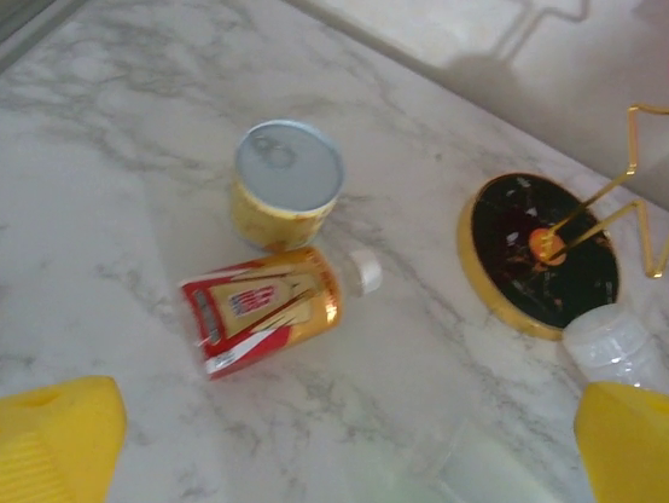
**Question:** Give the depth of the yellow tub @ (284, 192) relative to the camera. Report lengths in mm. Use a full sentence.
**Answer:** The yellow tub @ (284, 192) is at a depth of 309 mm.

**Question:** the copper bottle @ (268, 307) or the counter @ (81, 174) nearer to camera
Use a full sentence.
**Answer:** Looking at the copper bottle @ (268, 307) and the counter @ (81, 174), the camera sits closer to the copper bottle.

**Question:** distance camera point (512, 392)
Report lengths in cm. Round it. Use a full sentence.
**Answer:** Point (512, 392) lies at roughly 36 cm from the camera.

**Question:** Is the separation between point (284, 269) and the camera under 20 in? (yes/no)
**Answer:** Yes.

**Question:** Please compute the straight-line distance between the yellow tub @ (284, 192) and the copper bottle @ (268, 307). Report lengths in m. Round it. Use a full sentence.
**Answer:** The vector from the yellow tub @ (284, 192) to the copper bottle @ (268, 307) has a length of 0.08 m.

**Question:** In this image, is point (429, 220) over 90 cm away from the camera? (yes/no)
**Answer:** No.

